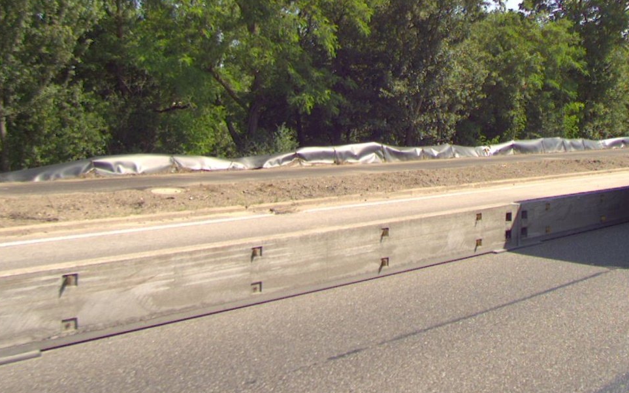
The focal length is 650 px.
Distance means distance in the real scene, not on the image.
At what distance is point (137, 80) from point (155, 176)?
7.15m

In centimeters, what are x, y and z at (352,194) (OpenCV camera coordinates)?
(71, -4, 1216)

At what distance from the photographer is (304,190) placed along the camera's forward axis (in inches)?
478

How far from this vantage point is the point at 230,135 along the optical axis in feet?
66.4

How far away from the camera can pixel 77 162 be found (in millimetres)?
14550

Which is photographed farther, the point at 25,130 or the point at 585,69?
the point at 585,69

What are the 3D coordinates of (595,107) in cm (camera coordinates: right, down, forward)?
(1411, -428, 3196)

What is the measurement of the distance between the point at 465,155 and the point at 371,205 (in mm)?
10735

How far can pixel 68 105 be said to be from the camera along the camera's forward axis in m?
17.1

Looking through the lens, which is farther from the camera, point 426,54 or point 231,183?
point 426,54

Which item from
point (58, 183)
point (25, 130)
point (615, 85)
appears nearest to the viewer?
point (58, 183)

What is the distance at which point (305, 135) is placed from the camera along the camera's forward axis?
75.5 ft

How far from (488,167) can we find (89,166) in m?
9.74

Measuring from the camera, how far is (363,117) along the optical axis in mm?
22615

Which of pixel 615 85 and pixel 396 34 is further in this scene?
pixel 615 85

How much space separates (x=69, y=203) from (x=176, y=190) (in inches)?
76.0

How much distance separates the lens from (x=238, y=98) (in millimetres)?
20421

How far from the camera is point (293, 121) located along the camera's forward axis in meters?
22.8

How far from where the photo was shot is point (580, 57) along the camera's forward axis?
30820 mm

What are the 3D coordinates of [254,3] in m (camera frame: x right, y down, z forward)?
(-1.61, -4.95, 16.90)

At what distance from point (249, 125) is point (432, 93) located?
7298 millimetres

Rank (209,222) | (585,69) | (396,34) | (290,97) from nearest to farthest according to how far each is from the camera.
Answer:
(209,222), (290,97), (396,34), (585,69)

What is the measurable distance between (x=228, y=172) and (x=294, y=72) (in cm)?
834
